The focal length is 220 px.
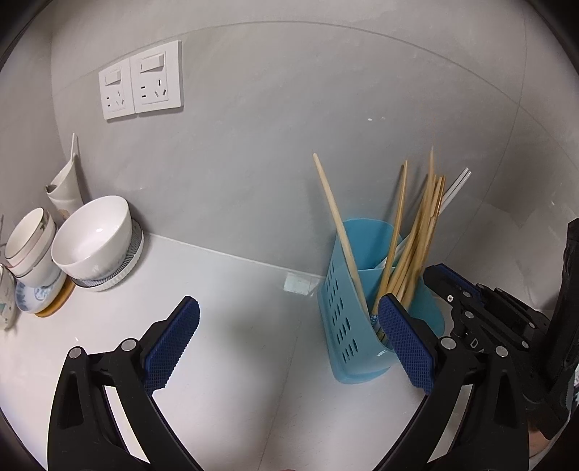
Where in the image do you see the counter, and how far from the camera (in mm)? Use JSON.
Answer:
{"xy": [224, 290], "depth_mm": 319}

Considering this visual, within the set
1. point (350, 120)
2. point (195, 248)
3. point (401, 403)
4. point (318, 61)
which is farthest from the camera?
point (195, 248)

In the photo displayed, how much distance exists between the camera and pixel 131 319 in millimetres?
259

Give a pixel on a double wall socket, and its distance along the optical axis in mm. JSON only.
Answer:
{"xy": [140, 86], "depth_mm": 181}

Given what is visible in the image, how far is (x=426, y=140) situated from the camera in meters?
0.175

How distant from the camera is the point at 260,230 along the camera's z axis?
311 millimetres

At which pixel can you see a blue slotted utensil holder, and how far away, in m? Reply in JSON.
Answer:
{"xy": [347, 319], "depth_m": 0.208}

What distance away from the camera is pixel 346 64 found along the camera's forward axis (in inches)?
5.84

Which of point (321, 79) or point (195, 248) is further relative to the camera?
point (195, 248)

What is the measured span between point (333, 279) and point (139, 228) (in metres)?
0.352

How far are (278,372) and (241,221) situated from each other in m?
0.209

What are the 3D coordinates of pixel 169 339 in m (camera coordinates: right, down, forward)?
(-0.047, 0.040, 0.073)

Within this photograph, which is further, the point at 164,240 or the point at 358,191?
the point at 164,240

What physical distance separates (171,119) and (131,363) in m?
0.266

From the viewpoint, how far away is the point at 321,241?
11.82 inches

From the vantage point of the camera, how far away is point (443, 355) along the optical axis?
2.28 inches

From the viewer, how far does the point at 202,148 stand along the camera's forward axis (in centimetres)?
24.0

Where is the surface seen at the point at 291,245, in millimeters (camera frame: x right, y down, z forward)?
(6, 9, 318)

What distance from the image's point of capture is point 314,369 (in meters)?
0.246

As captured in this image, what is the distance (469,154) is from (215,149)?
0.951ft
